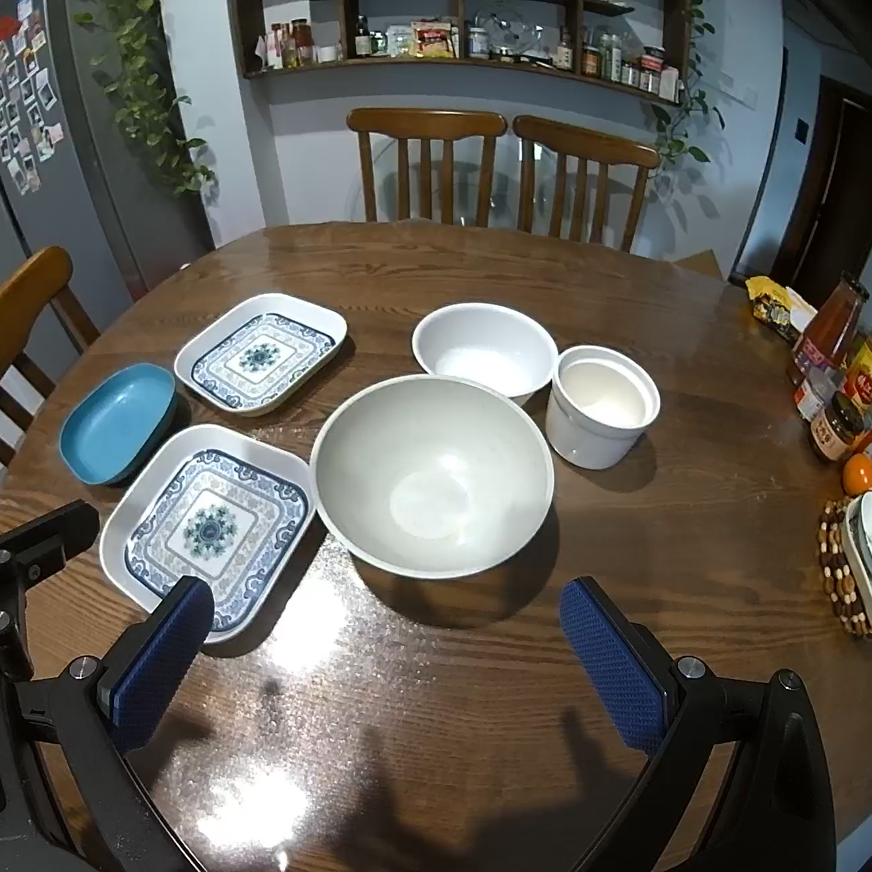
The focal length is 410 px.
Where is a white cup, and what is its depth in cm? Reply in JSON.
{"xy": [604, 406], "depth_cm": 28.9}
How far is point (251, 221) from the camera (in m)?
1.193
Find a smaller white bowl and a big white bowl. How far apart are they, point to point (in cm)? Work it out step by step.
Smaller white bowl: at (484, 351), depth: about 35.0 cm
Big white bowl: at (432, 477), depth: about 28.3 cm
Offset in the image plane: about 12.0 cm
Depth offset = 35.0 - 28.3 = 6.7 cm
Distance = sqrt(offset in the image plane^2 + depth offset^2) = sqrt(12.0^2 + 6.7^2) = 13.7 cm
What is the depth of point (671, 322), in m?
0.406
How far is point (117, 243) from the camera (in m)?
0.869
